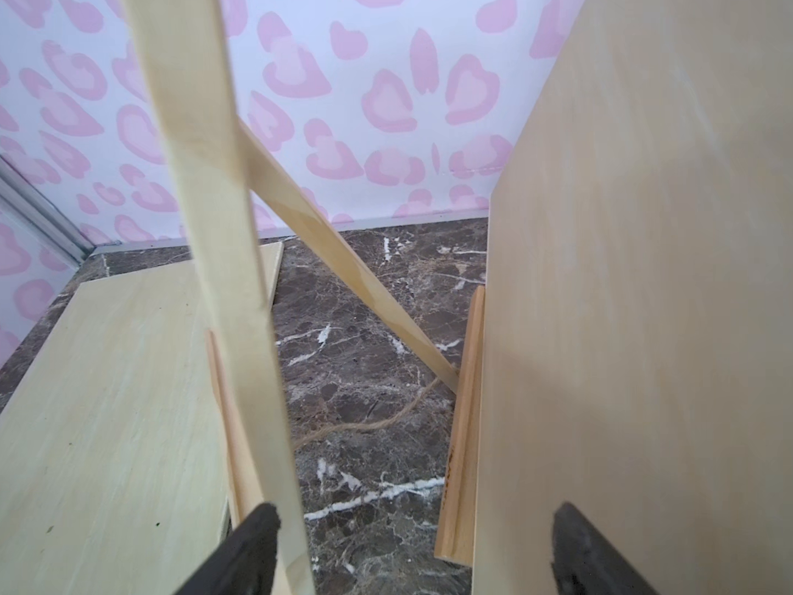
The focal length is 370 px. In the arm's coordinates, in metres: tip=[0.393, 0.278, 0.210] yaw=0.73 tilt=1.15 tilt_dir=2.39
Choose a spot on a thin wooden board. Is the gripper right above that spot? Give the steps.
Thin wooden board: at (456, 528)
Spot straight below the gripper: (468, 588)
Gap right in the image ≈ -0.007 m
Gap up in the image ≈ 0.033 m
Image right, in the arm's axes = (cos(yaw), sin(yaw)) = (cos(0.73), sin(0.73)) = (0.745, 0.667)
Image up, in the arm's axes = (-sin(yaw), cos(yaw)) = (-0.667, 0.745)
Move = gap right × image right + gap up × image up = -0.007 × (0.745, 0.667) + 0.033 × (-0.667, 0.745) = (-0.027, 0.020) m
Goal = tip + move = (0.393, 0.278) + (-0.027, 0.020) = (0.366, 0.298) m
Distance to move = √((-0.027)² + 0.020²) = 0.034 m
Lined up (within 0.02 m)? 0.034 ≥ 0.02, so no
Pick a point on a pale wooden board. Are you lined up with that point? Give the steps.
Pale wooden board: at (97, 464)
Spot straight below the gripper: (468, 588)
Gap right in the image ≈ -0.341 m
Gap up in the image ≈ 0.092 m
Image right, in the arm's axes = (cos(yaw), sin(yaw)) = (cos(0.73), sin(0.73)) = (0.745, 0.667)
Image up, in the arm's axes = (-sin(yaw), cos(yaw)) = (-0.667, 0.745)
Move = gap right × image right + gap up × image up = -0.341 × (0.745, 0.667) + 0.092 × (-0.667, 0.745) = (-0.315, -0.159) m
Goal = tip + move = (0.393, 0.278) + (-0.315, -0.159) = (0.078, 0.119) m
Distance to move = √((-0.315)² + (-0.159)²) = 0.353 m
Lined up (within 0.02 m)? 0.353 ≥ 0.02, so no
